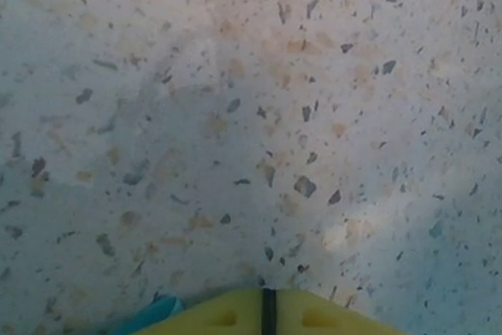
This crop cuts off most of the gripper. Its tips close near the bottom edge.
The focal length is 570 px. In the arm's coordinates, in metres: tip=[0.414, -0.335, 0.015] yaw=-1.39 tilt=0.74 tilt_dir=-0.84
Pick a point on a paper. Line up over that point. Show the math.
Paper: pixel (143, 319)
Going straight down, the gripper lands at: (258, 312)
Gap right in the image ≈ -0.020 m
Gap up in the image ≈ 0.005 m
Image right, in the arm's axes = (cos(yaw), sin(yaw)) = (cos(-1.39), sin(-1.39)) = (0.180, -0.984)
Image up, in the arm's axes = (-sin(yaw), cos(yaw)) = (0.984, 0.180)
Move = gap right × image right + gap up × image up = -0.020 × (0.180, -0.984) + 0.005 × (0.984, 0.180) = (0.001, 0.021) m
Target = tip + move = (0.414, -0.335) + (0.001, 0.021) = (0.415, -0.314) m
Length of the move = √(0.001² + 0.021²) = 0.021 m
Lined up before moving (within 0.02 m)? 0.021 ≥ 0.02, so no
